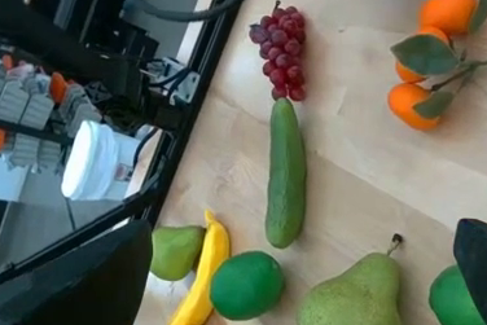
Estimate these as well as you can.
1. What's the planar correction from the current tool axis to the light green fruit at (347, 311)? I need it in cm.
right 5.0 cm / down 14.5 cm
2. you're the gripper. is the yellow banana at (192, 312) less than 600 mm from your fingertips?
yes
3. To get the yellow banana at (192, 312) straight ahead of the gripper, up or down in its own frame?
down
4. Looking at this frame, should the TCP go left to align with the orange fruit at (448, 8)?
no
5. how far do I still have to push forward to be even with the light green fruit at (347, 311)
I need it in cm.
~14.4 cm
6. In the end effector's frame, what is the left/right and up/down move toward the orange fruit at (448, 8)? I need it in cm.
right 13.1 cm / up 5.6 cm
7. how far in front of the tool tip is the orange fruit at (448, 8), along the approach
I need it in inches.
~9.5 in
